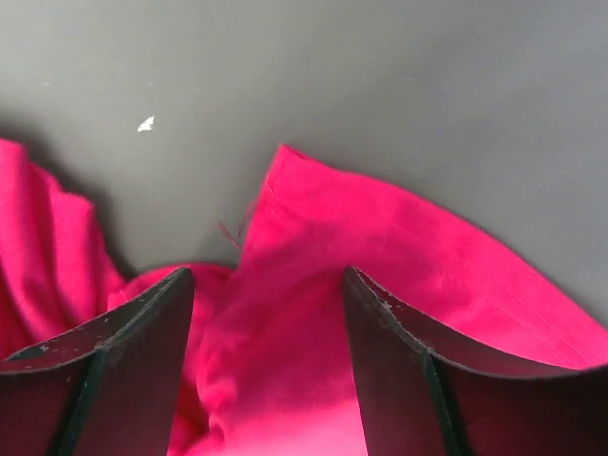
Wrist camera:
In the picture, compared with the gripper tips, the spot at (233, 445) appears lower.
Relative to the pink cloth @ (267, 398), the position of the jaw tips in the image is higher.
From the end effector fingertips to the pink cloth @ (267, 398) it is 42 mm.
